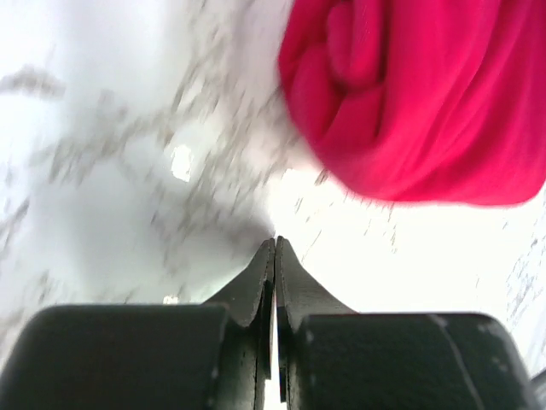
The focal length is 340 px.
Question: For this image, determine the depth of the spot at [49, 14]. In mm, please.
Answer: 90 millimetres from the camera.

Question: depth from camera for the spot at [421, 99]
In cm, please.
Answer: I'd estimate 11.1 centimetres.

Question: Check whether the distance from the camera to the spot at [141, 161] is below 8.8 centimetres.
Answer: no

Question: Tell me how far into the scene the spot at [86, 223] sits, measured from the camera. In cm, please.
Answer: Around 10.9 centimetres.

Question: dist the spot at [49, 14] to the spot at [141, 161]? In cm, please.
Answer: Roughly 4.6 centimetres in a straight line.

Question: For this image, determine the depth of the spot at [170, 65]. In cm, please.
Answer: It's 10.9 centimetres away.

